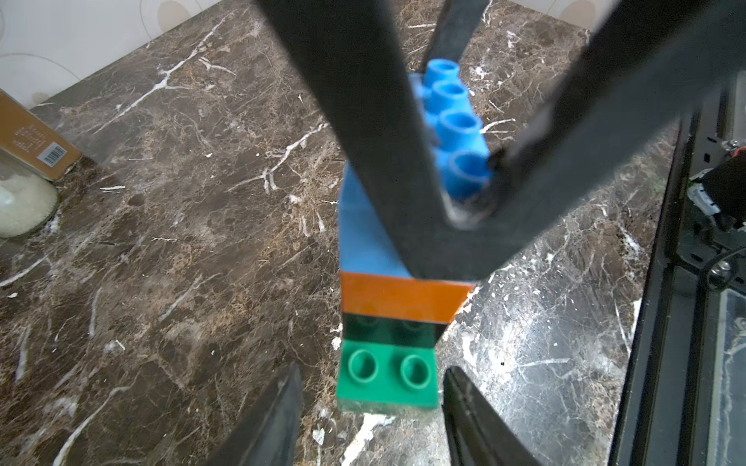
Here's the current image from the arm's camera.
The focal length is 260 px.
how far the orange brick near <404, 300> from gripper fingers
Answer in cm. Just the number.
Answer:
4.6
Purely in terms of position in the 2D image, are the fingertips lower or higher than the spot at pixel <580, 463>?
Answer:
Higher.
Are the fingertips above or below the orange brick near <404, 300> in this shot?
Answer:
Below.
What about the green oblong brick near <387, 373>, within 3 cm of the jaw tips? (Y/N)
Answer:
Y.
